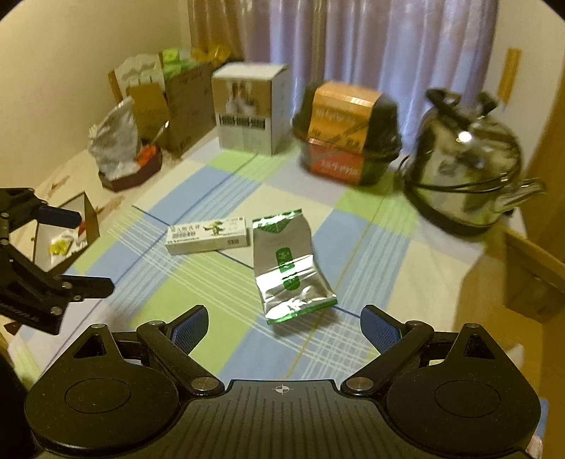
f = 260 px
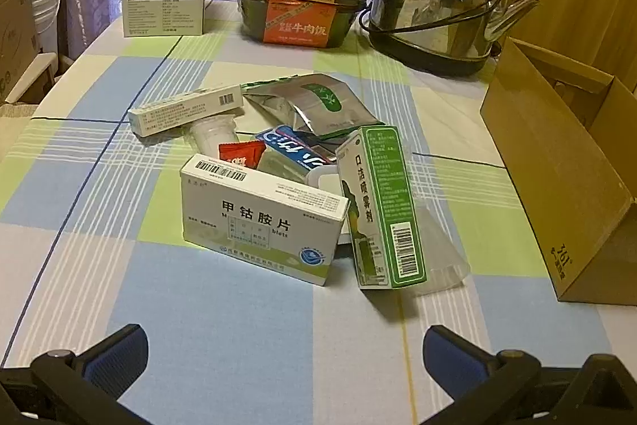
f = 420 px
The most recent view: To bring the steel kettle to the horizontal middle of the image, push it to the left.
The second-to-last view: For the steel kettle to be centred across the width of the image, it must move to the left.
